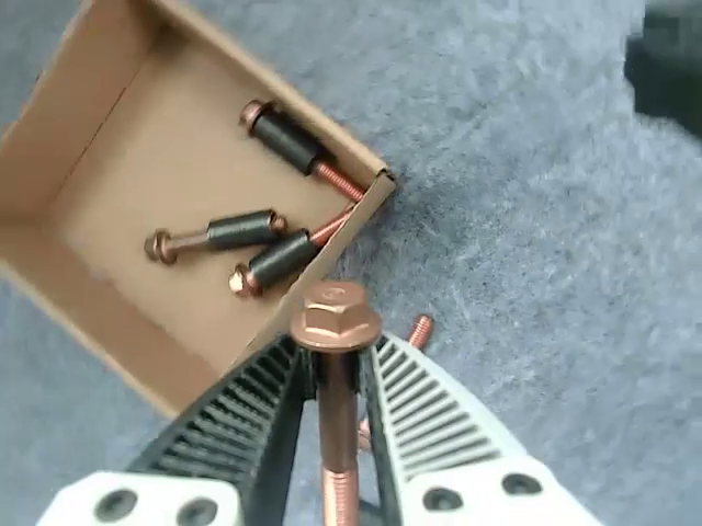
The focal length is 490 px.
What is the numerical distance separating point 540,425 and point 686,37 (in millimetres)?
181

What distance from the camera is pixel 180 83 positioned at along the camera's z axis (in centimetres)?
26.9

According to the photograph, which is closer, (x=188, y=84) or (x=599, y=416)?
(x=599, y=416)

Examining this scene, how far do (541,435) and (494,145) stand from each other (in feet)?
0.481

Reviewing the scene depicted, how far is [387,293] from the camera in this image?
258mm

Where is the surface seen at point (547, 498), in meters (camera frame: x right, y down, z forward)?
(0.029, 0.034, 0.072)

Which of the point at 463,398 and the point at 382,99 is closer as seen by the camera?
the point at 463,398

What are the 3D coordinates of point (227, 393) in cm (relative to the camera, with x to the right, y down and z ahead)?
(-2.4, 2.6, 9.8)

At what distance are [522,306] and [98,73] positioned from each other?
24.2 cm

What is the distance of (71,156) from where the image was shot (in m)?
0.274

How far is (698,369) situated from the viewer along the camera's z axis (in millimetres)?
233

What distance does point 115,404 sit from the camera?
293 mm

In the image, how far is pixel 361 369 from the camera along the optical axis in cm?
11.5

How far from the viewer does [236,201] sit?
26.8 centimetres

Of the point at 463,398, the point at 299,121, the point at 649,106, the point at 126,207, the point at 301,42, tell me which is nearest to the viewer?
the point at 463,398

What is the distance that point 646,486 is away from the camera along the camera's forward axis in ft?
0.793

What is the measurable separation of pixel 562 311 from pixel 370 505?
0.142 m

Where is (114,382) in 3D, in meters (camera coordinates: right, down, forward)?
(-0.139, 0.070, 0.292)

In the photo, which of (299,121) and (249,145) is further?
(249,145)

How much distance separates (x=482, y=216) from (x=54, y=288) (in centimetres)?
21.5

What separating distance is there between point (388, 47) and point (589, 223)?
5.13 inches

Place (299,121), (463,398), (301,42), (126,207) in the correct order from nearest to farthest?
1. (463,398)
2. (299,121)
3. (301,42)
4. (126,207)

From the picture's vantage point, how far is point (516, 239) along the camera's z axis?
0.802 ft
